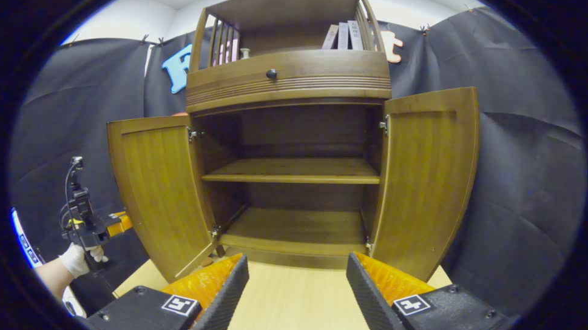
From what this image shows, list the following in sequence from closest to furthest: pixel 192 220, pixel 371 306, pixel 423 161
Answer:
pixel 371 306
pixel 423 161
pixel 192 220

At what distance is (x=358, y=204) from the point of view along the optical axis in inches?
34.37

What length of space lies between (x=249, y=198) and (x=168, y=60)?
3.561 ft

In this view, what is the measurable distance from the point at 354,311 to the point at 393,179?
1.436 ft

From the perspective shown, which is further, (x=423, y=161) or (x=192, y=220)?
(x=192, y=220)

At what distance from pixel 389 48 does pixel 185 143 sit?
1171mm

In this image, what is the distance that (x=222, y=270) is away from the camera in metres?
0.110

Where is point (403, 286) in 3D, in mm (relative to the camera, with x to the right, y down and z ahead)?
(64, 78, 78)

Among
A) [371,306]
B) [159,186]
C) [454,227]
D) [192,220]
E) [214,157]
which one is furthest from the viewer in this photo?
[214,157]

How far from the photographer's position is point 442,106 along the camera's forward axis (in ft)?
0.640

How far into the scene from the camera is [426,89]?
87.8 centimetres

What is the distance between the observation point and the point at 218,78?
0.465 meters

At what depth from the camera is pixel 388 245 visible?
1.327ft

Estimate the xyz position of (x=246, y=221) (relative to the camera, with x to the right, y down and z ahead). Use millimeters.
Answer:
(-206, 276, 783)

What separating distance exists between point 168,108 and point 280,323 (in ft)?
3.989

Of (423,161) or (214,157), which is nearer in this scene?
(423,161)

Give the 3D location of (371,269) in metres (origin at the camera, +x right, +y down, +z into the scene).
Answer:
(0.055, 0.081, 0.108)

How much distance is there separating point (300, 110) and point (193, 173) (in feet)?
1.781

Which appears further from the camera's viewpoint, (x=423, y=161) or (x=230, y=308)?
(x=423, y=161)

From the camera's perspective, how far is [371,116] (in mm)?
632

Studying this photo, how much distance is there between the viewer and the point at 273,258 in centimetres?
67.6

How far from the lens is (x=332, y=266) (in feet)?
1.979

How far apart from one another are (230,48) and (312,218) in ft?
3.142
